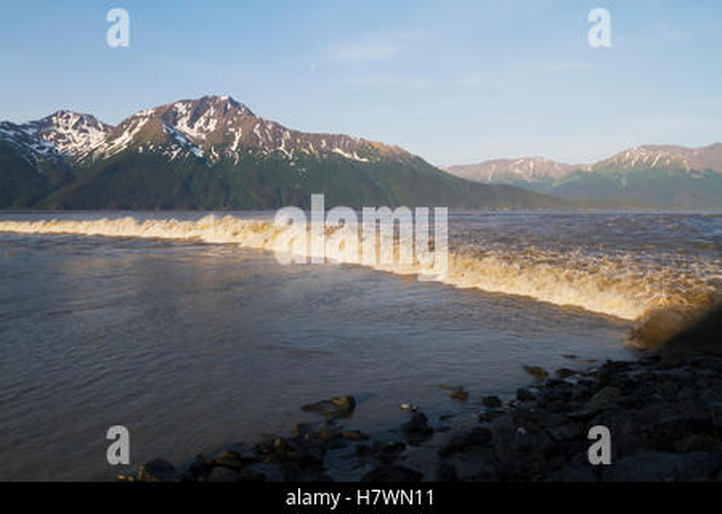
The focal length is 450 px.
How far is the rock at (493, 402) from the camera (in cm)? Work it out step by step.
Edges: (481, 402), (502, 402)
True size ≈ 29.7 cm
Apparent size = 502 - 481 = 21 px
Depth = focal length · true size / apparent size = 450 · 29.7 / 21 = 636.4 cm
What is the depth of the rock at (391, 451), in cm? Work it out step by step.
Edges: (373, 454), (405, 449)
True size ≈ 36.1 cm
Apparent size = √((405 - 373)² + (454 - 449)²) = 32 px
Depth = focal length · true size / apparent size = 450 · 36.1 / 32 = 507.7 cm
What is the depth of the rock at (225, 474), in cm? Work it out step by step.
Edges: (208, 475), (240, 475)
True size ≈ 30.8 cm
Apparent size = 240 - 208 = 32 px
Depth = focal length · true size / apparent size = 450 · 30.8 / 32 = 433.1 cm
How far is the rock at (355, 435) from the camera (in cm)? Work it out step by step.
Edges: (342, 435), (368, 435)
True size ≈ 30.8 cm
Apparent size = 368 - 342 = 26 px
Depth = focal length · true size / apparent size = 450 · 30.8 / 26 = 533.1 cm
